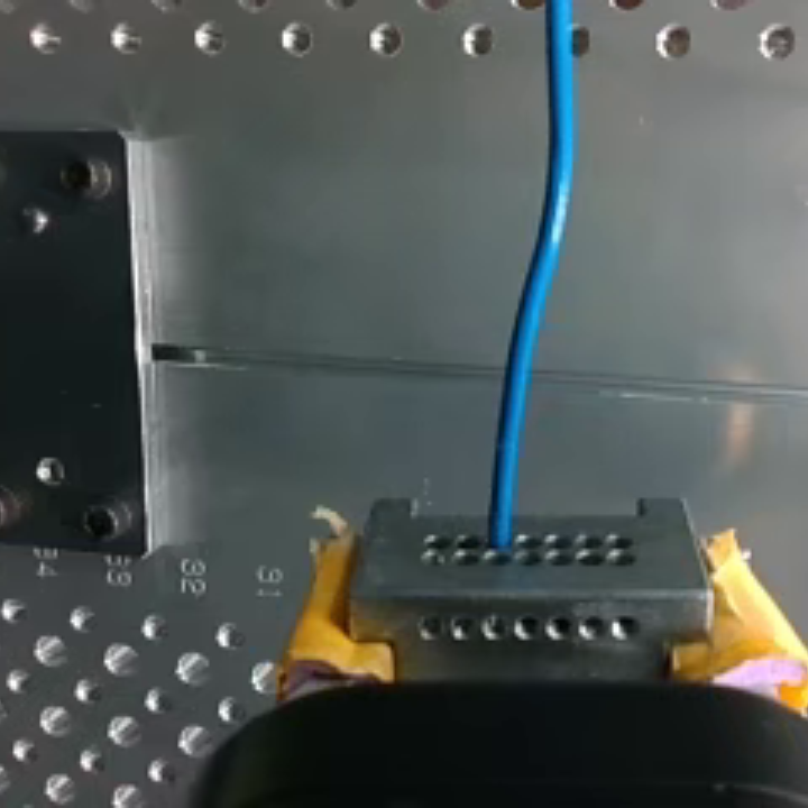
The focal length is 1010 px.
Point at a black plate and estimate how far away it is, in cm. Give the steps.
Pixel: (45, 338)
Edge pixels: (29, 133), (62, 545)
Apparent size = sqrt((62 - 29)**2 + (545 - 133)**2) = 413 px
Real size ~ 9.8 cm
Distance from the camera = focal length * real size / apparent size = 1010 * 9.8 / 413 = 24.0 cm
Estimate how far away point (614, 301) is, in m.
0.217
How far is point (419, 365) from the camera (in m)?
0.228
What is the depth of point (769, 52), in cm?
20.1
